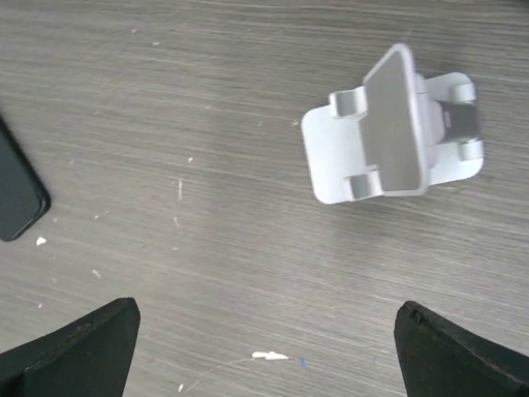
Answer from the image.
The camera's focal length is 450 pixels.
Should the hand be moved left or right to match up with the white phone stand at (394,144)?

For the white phone stand at (394,144), it's right.

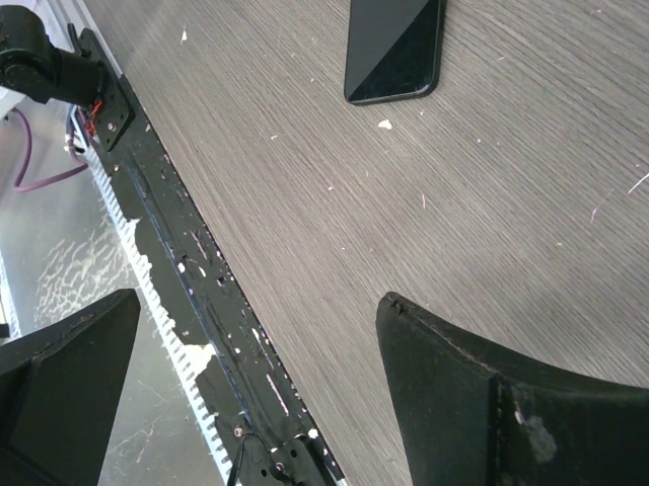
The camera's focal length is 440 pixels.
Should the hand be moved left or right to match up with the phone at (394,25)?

For the phone at (394,25), it's right.

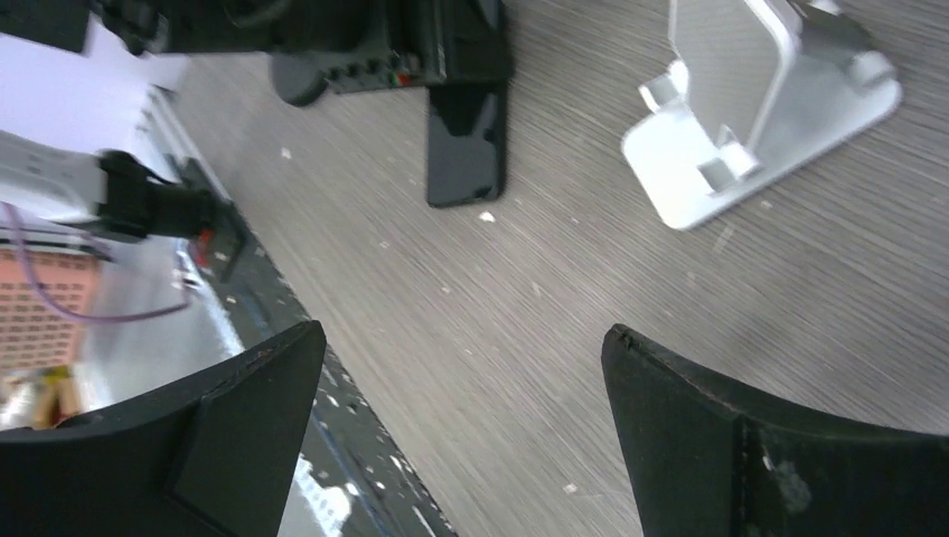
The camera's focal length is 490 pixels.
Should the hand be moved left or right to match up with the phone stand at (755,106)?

For the phone stand at (755,106), it's right.

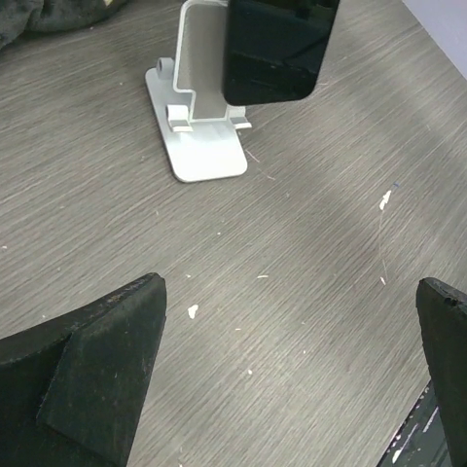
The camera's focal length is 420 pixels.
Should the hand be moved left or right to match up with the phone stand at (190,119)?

For the phone stand at (190,119), it's left.

